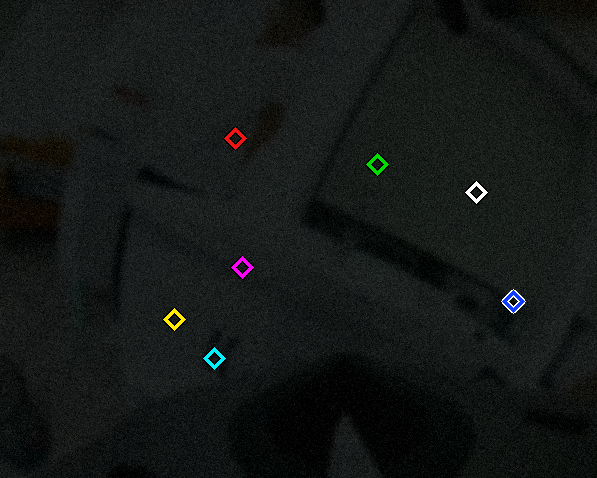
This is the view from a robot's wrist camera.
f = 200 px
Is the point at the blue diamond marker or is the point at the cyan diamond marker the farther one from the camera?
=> point at the blue diamond marker
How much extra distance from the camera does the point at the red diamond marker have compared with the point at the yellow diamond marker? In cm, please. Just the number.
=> 30.5
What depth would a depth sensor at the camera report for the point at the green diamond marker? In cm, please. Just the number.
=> 90.1
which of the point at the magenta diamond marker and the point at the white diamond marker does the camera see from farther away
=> point at the white diamond marker
